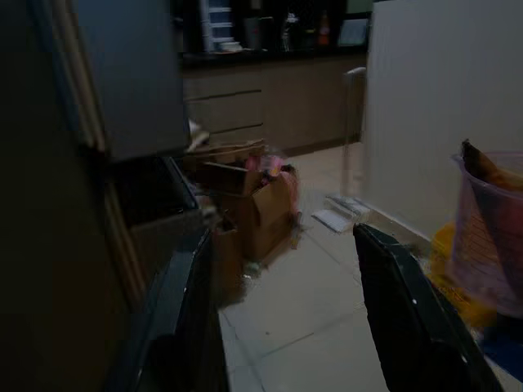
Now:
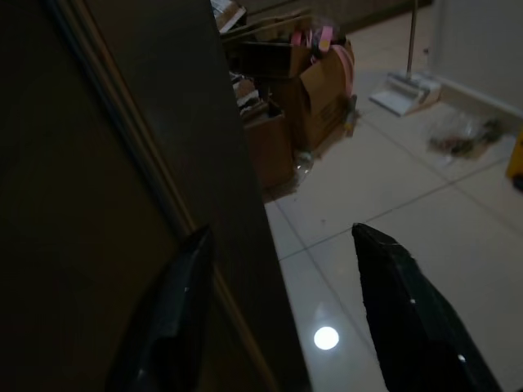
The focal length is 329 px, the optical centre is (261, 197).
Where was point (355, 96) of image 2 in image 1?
[299, 213]
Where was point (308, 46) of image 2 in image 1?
[260, 171]
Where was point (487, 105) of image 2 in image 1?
[406, 231]
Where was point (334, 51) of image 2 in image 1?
[282, 176]
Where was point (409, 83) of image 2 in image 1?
[344, 206]
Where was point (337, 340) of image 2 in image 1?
out of view
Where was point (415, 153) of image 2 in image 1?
[350, 269]
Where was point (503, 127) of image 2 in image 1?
[420, 252]
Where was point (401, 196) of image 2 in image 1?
[339, 310]
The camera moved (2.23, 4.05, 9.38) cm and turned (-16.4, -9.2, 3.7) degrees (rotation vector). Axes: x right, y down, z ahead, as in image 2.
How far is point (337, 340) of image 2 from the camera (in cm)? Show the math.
Match in image 1: out of view, so can't triangulate
Estimated depth: about 73.4 cm
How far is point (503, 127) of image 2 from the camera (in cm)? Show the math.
Match in image 1: (420, 252)
Lens distortion: small
With the camera's turn undone = (420, 252) rotated by (16.4, 9.2, -3.7) degrees = (491, 144)
Shift in y = 144 - 127 = 17 px
Pixels from centre = 144 - 197 = -53 px
Depth = (focal length * move down - pixels from centre * move ahead) / shift = (329 * 4.05 - (-53) * 9.38) / 17 = (1332.45 - (-497.14)) / 17 = 1829.59 / 17 = 107.6 cm
